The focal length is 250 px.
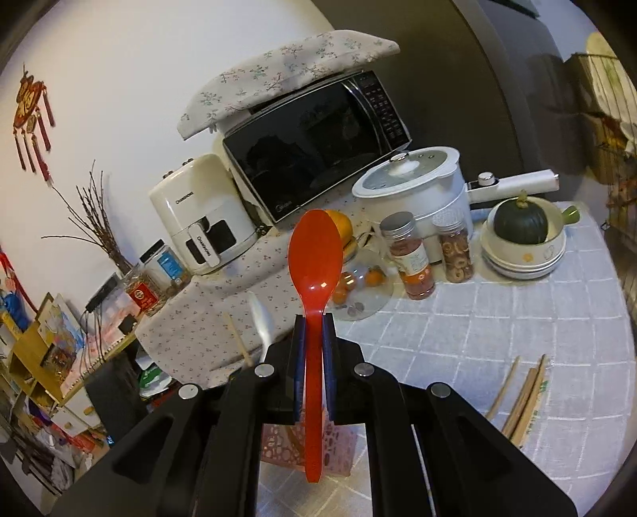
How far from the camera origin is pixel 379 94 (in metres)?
0.527

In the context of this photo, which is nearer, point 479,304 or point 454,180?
point 479,304

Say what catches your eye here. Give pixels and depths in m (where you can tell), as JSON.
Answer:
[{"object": "holder", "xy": [279, 441], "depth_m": 0.222}, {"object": "red spoon", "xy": [313, 254]}, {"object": "counter", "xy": [497, 318], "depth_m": 0.281}]

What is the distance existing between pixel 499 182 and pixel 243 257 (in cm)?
63.1

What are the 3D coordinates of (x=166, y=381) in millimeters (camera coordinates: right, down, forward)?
(-504, 405, 655)

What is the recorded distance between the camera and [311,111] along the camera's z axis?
510mm

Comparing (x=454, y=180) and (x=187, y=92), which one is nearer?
(x=454, y=180)

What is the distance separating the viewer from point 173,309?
0.618 meters

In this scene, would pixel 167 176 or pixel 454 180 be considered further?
pixel 167 176

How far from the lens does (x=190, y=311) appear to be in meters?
0.632

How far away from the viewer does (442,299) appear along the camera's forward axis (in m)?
0.374

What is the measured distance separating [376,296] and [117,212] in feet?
3.119

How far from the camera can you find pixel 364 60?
18.00 inches

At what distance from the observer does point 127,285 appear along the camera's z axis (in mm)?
576

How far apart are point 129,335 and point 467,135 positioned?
1.255m

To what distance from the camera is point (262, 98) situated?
0.446 meters

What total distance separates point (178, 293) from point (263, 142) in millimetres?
474

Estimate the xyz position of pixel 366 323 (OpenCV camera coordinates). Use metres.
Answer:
(0.096, 0.109, 0.429)
